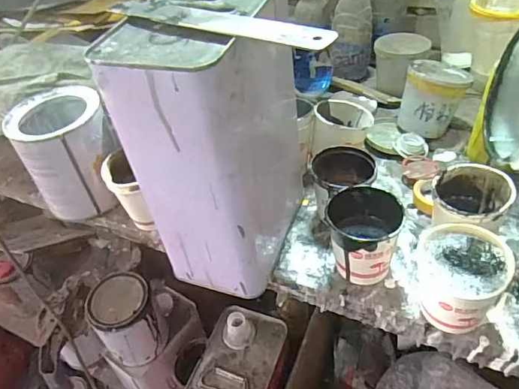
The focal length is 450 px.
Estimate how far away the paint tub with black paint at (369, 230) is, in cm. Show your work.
Edge pixels: (364, 186), (364, 286)
Actual size ≈ 9.8 cm
Size in the image = 286 - 186 = 100 px
Depth = focal length × actual size / size in the image = 450 × 9.8 / 100 = 44.1 cm
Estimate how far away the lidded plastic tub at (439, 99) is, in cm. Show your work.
Edge pixels: (444, 62), (418, 135)
Actual size ≈ 10.1 cm
Size in the image = √((444 - 418)² + (135 - 62)²) = 77 px
Depth = focal length × actual size / size in the image = 450 × 10.1 / 77 = 59.0 cm
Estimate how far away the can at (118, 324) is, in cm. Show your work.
Edge pixels: (127, 271), (127, 366)
Actual size ≈ 16.3 cm
Size in the image = 366 - 271 = 95 px
Depth = focal length × actual size / size in the image = 450 × 16.3 / 95 = 77.2 cm
